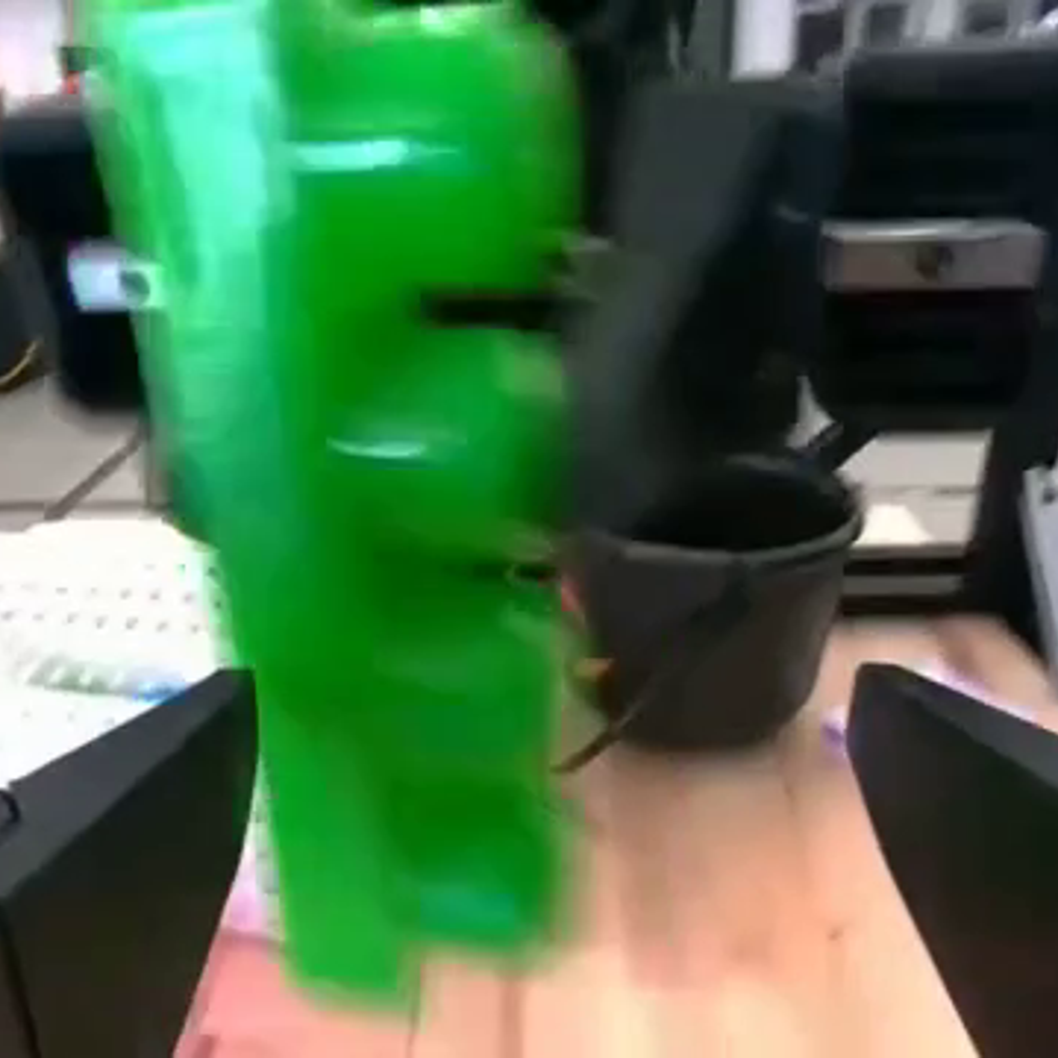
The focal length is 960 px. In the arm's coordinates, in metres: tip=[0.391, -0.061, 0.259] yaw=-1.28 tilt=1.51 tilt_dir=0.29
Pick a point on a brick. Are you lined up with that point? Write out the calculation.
Brick: pixel (383, 504)
Going straight down, the gripper lands at: (563, 703)
Offset right in the picture ≈ -0.019 m
Offset up in the picture ≈ 0.002 m
Picture right, in the arm's axes = (cos(yaw), sin(yaw)) = (cos(-1.28), sin(-1.28)) = (0.287, -0.958)
Picture up, in the arm's axes = (-sin(yaw), cos(yaw)) = (0.958, 0.287)
Move = offset right × picture right + offset up × picture up = -0.019 × (0.287, -0.958) + 0.002 × (0.958, 0.287) = (-0.004, 0.019) m
Goal = tip + move = (0.391, -0.061) + (-0.004, 0.019) = (0.387, -0.042) m
Length of the move = √((-0.004)² + 0.019²) = 0.019 m
Lined up (within 0.02 m)? 0.019 < 0.02, so yes
